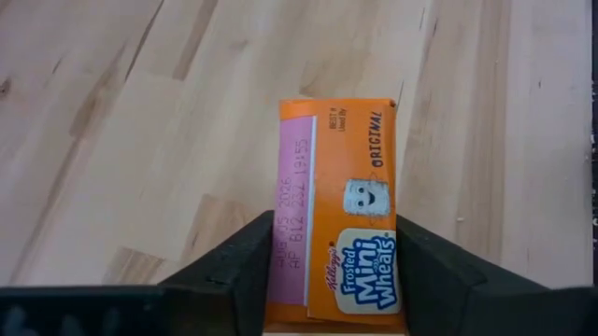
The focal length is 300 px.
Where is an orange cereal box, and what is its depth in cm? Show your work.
Position in the image: (333, 283)
Edge pixels: (275, 215), (394, 215)
Size in the image = 394 - 275 = 119 px
Real size ≈ 3.6 cm
Depth = focal length · real size / size in the image = 300 · 3.6 / 119 = 9.1 cm
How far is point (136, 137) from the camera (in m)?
0.221
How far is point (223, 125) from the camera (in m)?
0.226
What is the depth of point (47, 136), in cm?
21.8
